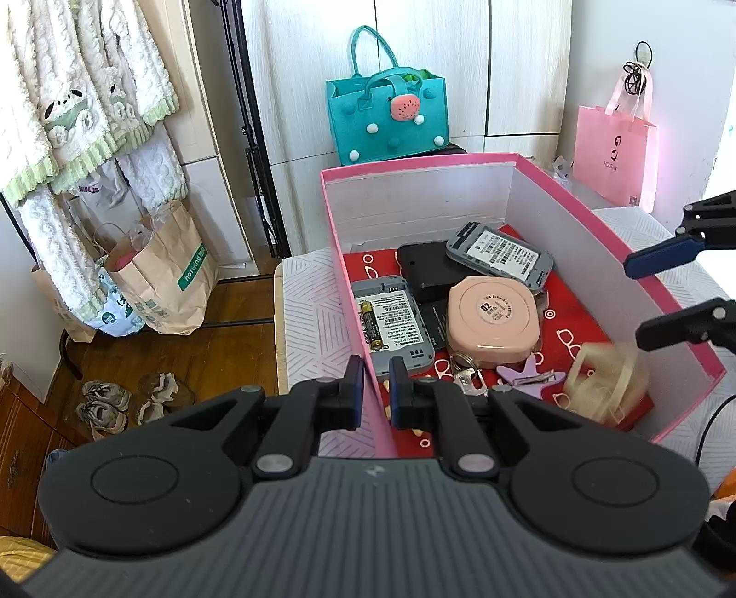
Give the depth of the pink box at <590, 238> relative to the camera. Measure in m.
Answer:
It's roughly 0.239 meters from the lens.
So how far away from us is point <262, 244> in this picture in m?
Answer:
It's 1.324 meters away.
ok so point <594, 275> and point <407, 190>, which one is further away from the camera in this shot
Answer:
point <407, 190>
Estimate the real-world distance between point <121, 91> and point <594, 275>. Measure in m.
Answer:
Roughly 1.010 meters in a straight line.
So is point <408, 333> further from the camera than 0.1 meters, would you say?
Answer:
Yes
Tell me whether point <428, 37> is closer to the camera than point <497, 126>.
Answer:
Yes
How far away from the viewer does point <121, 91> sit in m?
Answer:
Around 0.584 meters.
